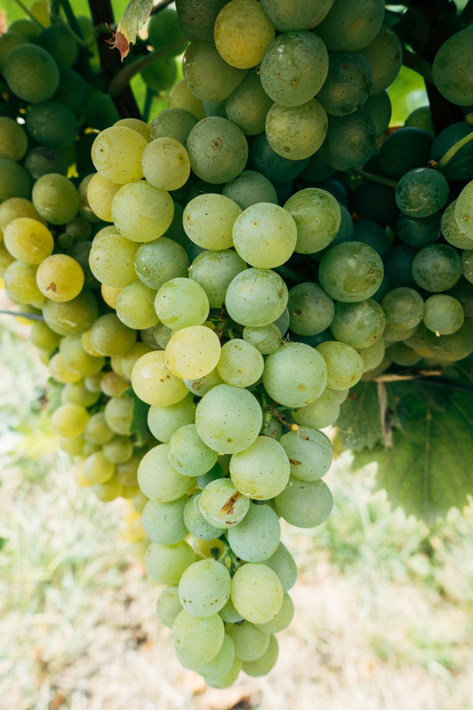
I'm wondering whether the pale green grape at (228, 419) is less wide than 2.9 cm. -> yep
